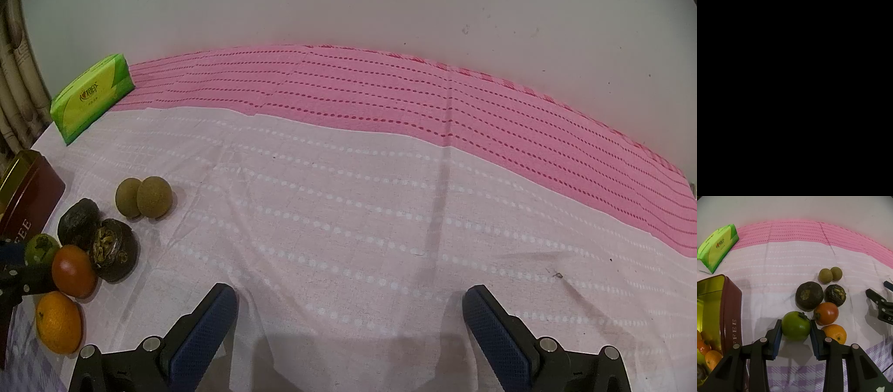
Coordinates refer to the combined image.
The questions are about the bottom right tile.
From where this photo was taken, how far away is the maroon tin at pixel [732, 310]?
0.108 m
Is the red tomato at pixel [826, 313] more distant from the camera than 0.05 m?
yes
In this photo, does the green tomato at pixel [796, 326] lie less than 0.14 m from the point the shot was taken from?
yes
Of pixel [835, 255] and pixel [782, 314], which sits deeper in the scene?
pixel [835, 255]
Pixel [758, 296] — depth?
0.144 m
